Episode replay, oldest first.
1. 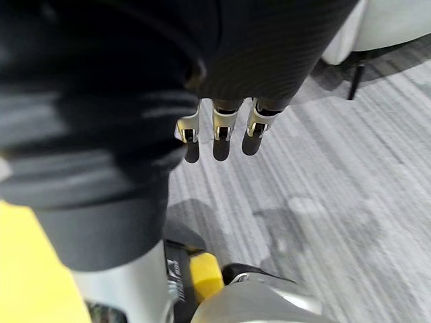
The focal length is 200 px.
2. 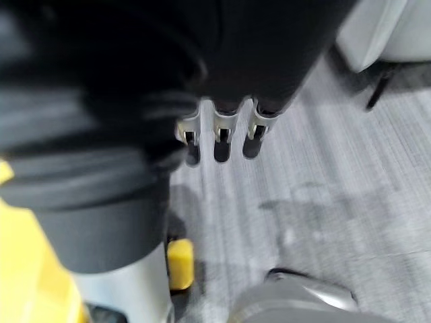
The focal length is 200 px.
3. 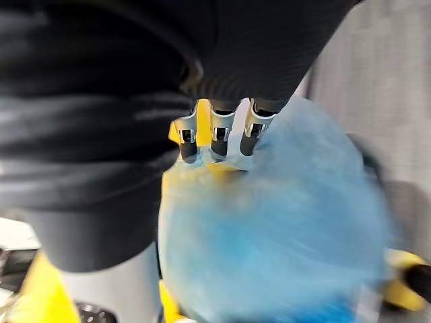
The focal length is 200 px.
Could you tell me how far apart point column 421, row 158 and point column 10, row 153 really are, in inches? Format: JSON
{"answer_in": 28.4}

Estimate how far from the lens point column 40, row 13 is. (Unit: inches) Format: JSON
{"answer_in": 1.1}

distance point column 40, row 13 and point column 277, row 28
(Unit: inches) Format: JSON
{"answer_in": 1.7}

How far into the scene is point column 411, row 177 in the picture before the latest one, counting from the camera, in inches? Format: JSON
{"answer_in": 19.1}

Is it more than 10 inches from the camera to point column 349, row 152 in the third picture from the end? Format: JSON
{"answer": true}

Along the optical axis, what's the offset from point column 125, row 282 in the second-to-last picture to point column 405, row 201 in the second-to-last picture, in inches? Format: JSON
{"answer_in": 16.5}

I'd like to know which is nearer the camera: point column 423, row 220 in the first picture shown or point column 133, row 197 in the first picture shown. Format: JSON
{"answer": "point column 133, row 197 in the first picture shown"}

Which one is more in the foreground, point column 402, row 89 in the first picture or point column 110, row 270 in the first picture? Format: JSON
{"answer": "point column 110, row 270 in the first picture"}

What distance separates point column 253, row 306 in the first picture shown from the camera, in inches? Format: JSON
{"answer_in": 6.3}

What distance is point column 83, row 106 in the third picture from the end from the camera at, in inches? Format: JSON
{"answer_in": 1.6}

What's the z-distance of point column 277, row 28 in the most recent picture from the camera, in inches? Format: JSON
{"answer_in": 1.8}

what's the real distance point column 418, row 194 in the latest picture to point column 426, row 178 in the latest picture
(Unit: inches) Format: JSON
{"answer_in": 1.7}

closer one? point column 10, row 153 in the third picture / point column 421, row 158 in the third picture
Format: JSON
{"answer": "point column 10, row 153 in the third picture"}

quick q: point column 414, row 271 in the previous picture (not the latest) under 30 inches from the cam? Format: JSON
{"answer": true}

